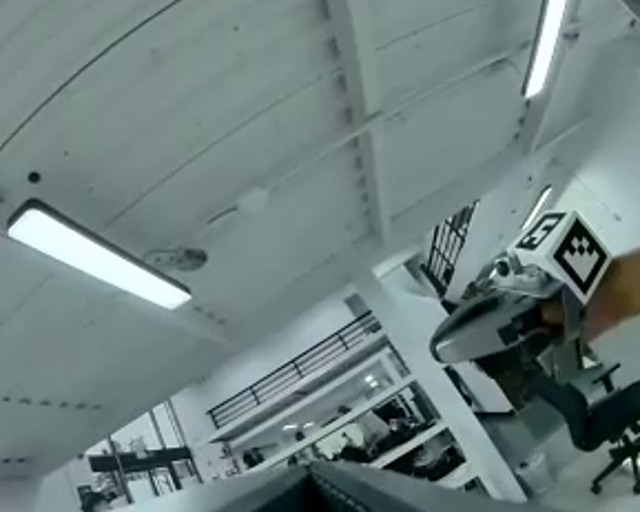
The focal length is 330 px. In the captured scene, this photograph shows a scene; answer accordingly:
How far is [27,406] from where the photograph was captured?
2.135 meters

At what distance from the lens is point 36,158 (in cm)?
126.4

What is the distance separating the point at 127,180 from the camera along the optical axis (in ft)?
5.679

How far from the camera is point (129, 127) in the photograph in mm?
1543

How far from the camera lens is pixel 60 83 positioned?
115.0 centimetres

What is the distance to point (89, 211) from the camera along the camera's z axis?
5.471 feet

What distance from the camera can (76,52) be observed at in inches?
43.91

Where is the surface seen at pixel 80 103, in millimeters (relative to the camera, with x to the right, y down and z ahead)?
(-1071, -725, 1275)

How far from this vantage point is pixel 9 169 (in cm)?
119.0

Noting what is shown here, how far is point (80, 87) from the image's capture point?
1.232 metres
